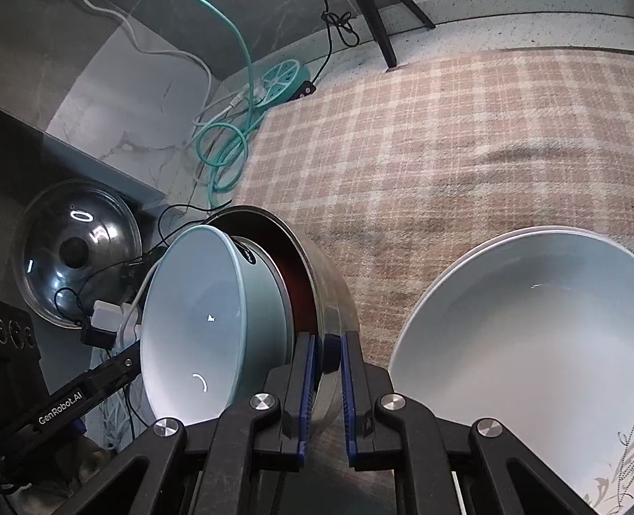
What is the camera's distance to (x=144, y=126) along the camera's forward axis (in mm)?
485

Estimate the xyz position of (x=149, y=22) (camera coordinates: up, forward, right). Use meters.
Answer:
(0.467, 0.424, -0.336)

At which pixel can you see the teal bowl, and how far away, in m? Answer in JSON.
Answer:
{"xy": [198, 313], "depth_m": 0.164}

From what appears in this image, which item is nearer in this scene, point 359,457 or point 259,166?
point 359,457

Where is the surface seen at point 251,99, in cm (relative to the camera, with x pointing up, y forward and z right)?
(25.8, 45.8, -10.9)

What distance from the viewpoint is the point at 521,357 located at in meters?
0.151

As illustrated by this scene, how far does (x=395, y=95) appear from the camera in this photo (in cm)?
30.4

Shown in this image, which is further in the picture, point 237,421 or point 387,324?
point 387,324

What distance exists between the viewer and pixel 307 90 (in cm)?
44.2

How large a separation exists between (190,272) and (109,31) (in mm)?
587

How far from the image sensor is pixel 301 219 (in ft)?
1.051

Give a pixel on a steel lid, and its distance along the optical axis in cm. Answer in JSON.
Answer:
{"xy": [76, 258], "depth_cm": 47.6}

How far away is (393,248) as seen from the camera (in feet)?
0.809

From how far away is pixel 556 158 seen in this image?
180 millimetres

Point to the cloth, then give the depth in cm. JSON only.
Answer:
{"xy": [477, 136], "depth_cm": 22.9}

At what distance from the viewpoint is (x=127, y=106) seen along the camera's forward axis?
0.450 m

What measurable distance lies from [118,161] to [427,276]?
525 mm

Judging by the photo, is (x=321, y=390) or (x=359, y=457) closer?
(x=359, y=457)

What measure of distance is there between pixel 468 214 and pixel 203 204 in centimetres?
44.4

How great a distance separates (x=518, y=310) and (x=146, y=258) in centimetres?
61.5
